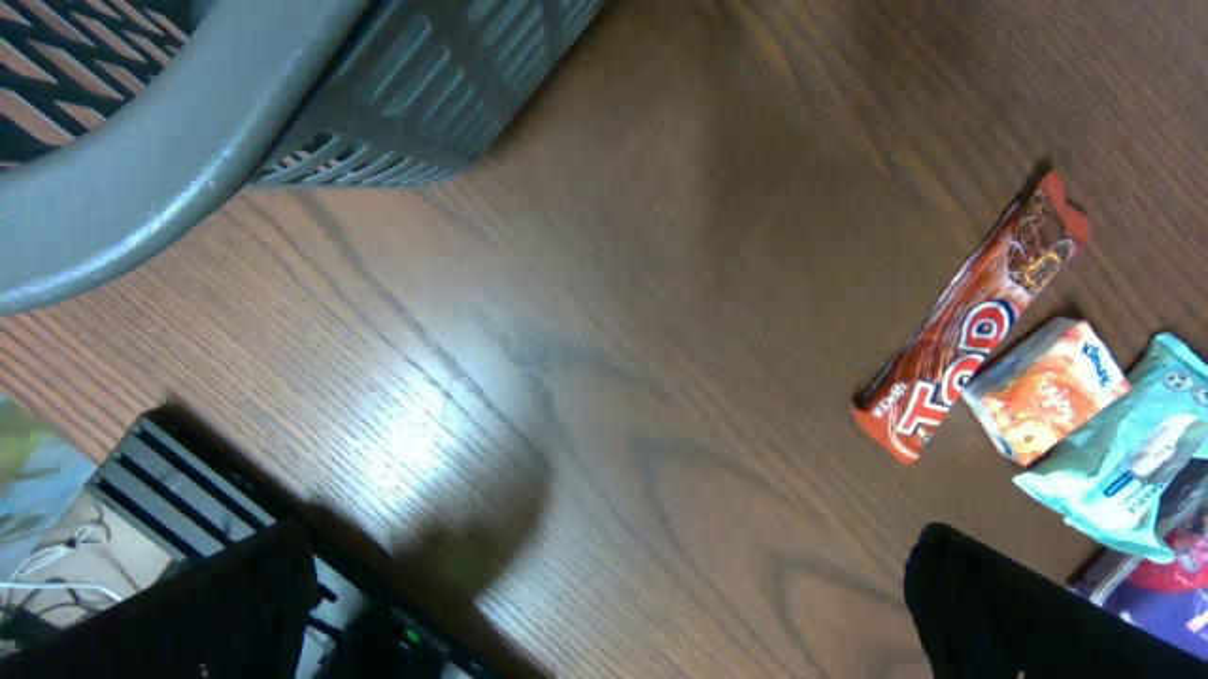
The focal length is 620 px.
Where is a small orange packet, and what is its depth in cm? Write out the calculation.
Location: (1054, 380)
Opposite edges: (987, 432), (1103, 345)
Size in pixels = √((1103 - 987)² + (432 - 345)²) = 145 px
Real size ≈ 7.7 cm
Depth = focal length × real size / size in pixels = 620 × 7.7 / 145 = 32.9 cm
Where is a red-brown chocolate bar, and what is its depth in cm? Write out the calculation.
Location: (1039, 236)
Opposite edges: (879, 440), (1066, 200)
Size in pixels = √((1066 - 879)² + (440 - 200)²) = 304 px
Real size ≈ 17.1 cm
Depth = focal length × real size / size in pixels = 620 × 17.1 / 304 = 34.9 cm
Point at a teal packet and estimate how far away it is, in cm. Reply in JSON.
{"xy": [1122, 474], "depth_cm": 33.3}
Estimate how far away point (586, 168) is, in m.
0.353
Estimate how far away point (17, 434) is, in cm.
37.1
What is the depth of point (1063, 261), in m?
0.338
